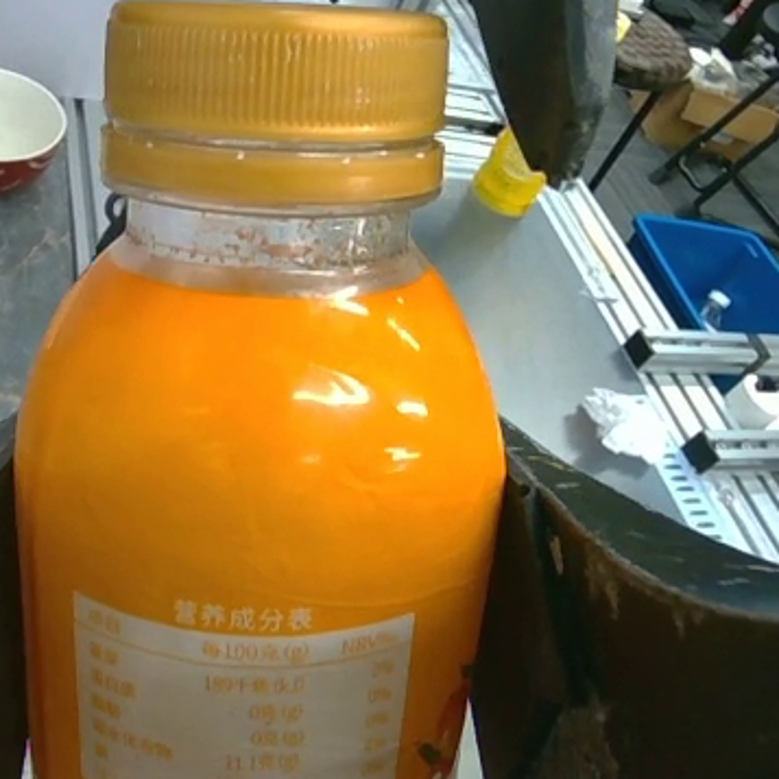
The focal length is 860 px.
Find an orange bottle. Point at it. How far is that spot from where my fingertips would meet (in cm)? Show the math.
Where the fingertips would meet: pixel (256, 408), depth ≈ 14.9 cm
Orange bottle: pixel (260, 461), depth ≈ 8.4 cm
Ahead = object depth − fingertip depth = 8.4 − 14.9 = -6.5 cm
Right of the fingertips ≈ 0.1 cm
Down from the fingertips ≈ -0.3 cm
Straight-line distance = √(ahead² + right² + down²) = √((-6.5)² + 0.1² + (-0.3)²) = 6.5 cm
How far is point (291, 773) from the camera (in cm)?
9.1
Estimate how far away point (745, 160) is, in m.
2.749
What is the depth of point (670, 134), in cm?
296.0
